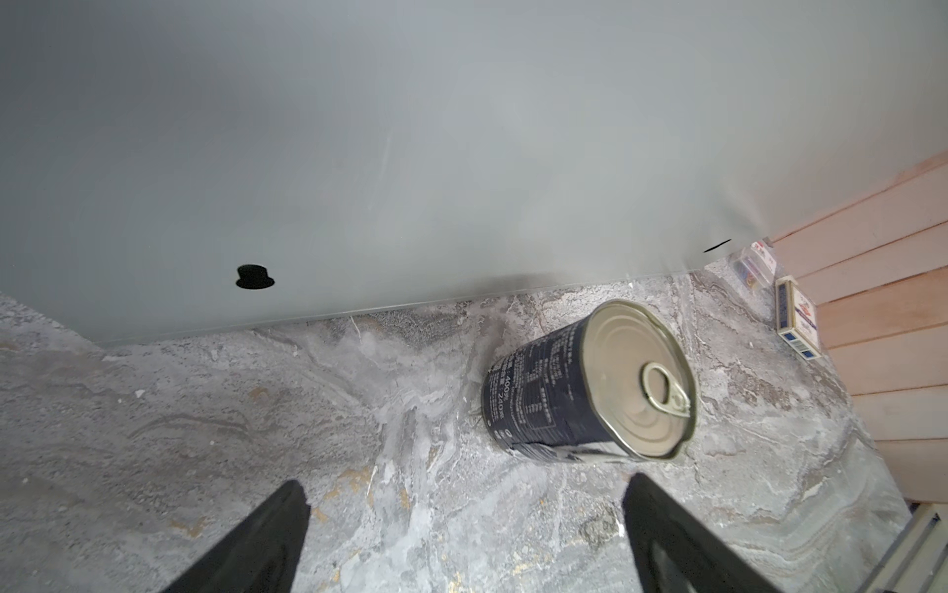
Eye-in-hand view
how far left-right is the navy can relative to the hand
Reply in plain English. -> Measured left/right from the fingertips, the navy can sits 58 millimetres right.
Along the tool's pointing axis, how far past the tip is the navy can? Reply in plain English. -> The navy can lies ahead of the gripper tips, along the gripper axis, by 54 millimetres.
